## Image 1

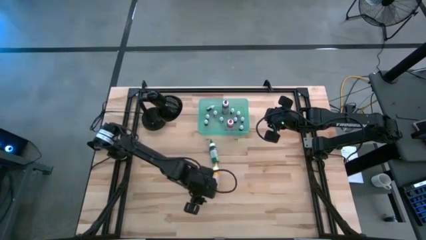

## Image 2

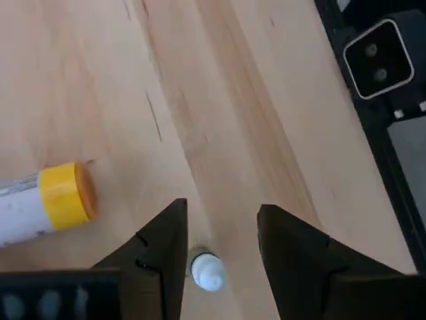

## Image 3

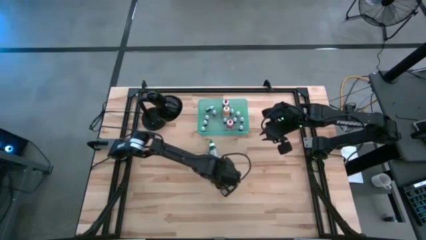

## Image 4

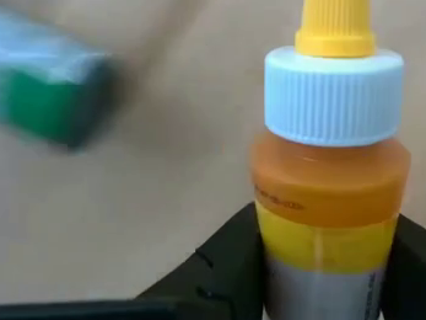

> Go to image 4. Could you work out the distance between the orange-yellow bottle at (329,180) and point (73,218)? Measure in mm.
123 mm
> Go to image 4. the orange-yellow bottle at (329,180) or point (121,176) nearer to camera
The orange-yellow bottle at (329,180)
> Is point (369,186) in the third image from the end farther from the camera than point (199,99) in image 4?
Yep
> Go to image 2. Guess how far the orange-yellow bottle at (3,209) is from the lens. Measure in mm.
132 mm
